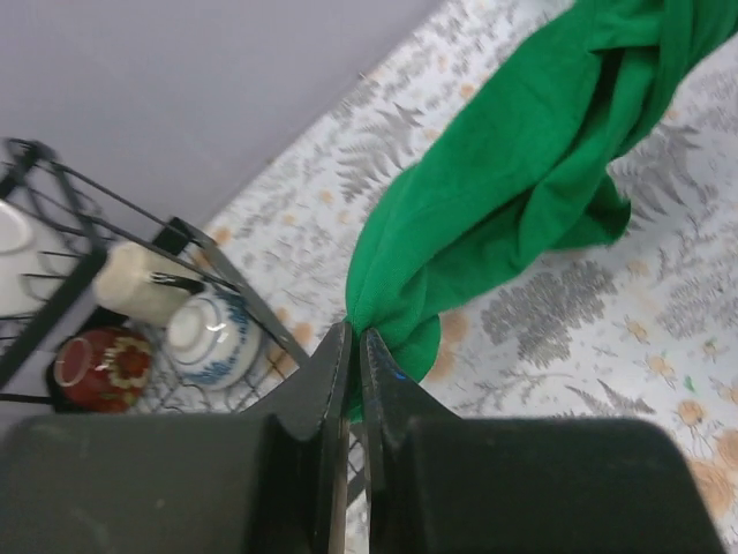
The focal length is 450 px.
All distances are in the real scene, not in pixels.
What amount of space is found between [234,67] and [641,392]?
0.562 m

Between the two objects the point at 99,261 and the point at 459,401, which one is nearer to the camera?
the point at 99,261

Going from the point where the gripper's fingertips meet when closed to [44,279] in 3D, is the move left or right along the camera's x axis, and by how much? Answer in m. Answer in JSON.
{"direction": "left", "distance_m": 0.235}

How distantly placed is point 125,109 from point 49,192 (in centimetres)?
12.7

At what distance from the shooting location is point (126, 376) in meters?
0.547

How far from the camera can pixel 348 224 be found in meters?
0.564

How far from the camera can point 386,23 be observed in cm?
62.8

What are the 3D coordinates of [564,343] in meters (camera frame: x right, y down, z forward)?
(0.194, 0.059, 0.427)

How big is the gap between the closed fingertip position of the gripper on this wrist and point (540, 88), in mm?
170

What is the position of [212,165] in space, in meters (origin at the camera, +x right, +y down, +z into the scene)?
(-0.204, -0.160, 0.624)

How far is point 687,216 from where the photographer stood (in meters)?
0.428

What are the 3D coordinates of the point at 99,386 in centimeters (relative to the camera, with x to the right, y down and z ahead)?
(-30.8, 12.4, 53.1)

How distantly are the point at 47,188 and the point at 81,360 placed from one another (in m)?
0.202

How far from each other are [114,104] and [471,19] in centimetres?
47.0

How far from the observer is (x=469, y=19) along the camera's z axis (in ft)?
2.016

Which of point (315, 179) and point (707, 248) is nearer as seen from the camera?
point (707, 248)

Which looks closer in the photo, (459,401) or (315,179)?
(459,401)

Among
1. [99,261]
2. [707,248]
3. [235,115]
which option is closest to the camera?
[99,261]

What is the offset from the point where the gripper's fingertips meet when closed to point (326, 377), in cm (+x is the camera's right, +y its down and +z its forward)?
(-0.6, 0.3, -5.2)

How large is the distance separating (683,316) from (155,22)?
1.955 ft

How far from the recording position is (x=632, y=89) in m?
0.228

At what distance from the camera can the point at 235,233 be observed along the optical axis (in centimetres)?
62.5

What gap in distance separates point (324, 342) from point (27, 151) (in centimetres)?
45.4

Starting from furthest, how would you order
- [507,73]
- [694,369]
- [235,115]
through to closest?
[235,115], [694,369], [507,73]

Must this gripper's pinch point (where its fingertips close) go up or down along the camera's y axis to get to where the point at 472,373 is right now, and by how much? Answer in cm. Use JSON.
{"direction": "down", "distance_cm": 7.3}

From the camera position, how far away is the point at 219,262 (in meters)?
0.537

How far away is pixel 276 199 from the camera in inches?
24.48
